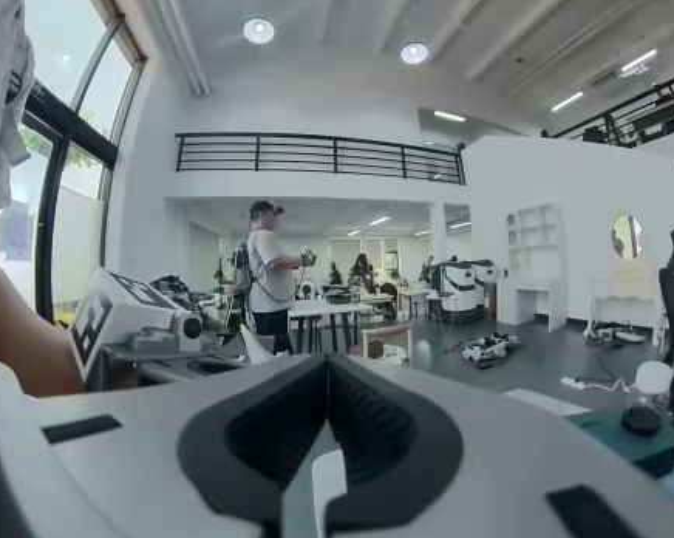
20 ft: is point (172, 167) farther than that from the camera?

no

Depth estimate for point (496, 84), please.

roughly 14.7 ft

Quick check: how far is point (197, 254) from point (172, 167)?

roughly 7.1 ft

